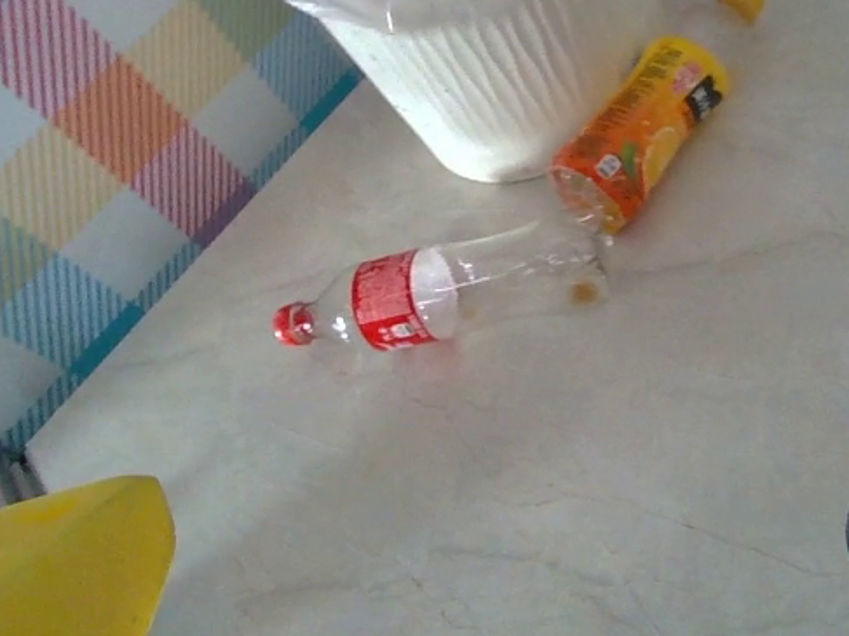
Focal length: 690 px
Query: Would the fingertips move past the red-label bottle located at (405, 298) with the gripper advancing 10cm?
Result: no
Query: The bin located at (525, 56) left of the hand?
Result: no
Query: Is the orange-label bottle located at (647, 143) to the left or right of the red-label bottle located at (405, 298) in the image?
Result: right
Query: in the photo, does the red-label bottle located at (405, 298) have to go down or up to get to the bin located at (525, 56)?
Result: up
